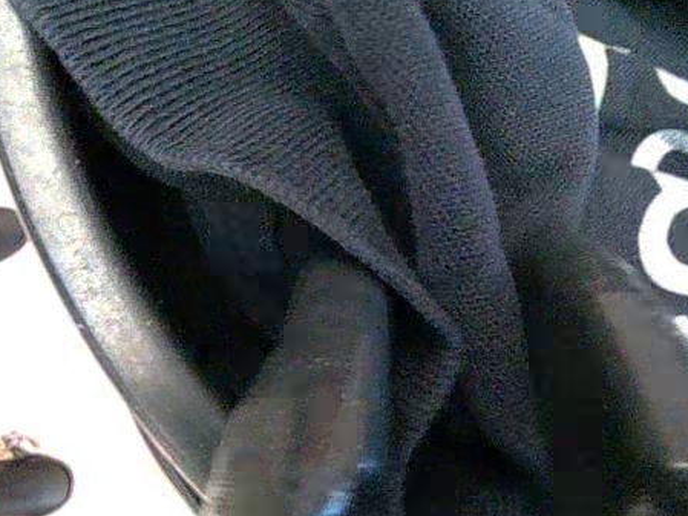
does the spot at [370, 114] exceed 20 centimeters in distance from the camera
nope
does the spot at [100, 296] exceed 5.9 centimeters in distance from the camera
yep
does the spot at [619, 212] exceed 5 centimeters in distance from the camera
yep
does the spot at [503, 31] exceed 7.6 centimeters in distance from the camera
yep
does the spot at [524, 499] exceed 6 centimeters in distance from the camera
yep
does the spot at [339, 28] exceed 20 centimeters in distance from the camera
nope
